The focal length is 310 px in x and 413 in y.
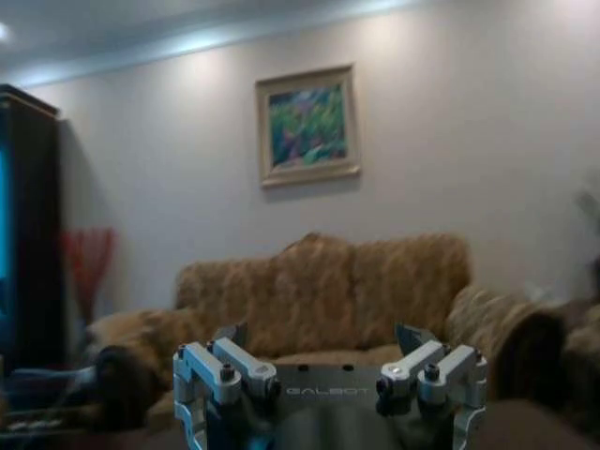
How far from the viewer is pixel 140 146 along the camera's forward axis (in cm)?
255.3

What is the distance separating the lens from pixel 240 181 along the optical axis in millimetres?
2440

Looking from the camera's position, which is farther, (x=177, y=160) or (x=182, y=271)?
(x=177, y=160)

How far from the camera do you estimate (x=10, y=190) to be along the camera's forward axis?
2205mm

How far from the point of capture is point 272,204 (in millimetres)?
2402

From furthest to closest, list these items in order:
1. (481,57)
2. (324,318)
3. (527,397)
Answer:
(481,57), (324,318), (527,397)

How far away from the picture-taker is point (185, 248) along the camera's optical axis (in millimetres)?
2451

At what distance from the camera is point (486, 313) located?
1465 millimetres

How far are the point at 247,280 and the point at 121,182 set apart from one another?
135.5 centimetres

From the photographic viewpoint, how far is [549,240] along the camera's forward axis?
2159mm

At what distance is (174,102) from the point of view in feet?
8.351

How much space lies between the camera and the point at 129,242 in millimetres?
2511

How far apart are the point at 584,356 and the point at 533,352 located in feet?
0.598

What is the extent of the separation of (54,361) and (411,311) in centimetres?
276.8

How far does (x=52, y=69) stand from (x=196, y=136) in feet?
4.702

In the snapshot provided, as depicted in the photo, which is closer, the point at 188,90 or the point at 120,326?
the point at 120,326

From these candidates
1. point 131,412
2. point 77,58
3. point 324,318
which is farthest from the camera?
point 77,58

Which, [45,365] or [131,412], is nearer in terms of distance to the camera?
[131,412]

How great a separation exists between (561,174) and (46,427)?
3.459 metres

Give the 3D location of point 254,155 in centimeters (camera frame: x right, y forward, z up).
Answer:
(-38.8, 243.9, 43.9)

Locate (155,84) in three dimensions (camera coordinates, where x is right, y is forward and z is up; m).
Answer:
(-1.255, 2.576, 0.913)

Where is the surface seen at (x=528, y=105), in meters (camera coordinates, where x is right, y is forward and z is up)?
(1.650, 2.219, 0.674)

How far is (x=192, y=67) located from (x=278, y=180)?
1048mm
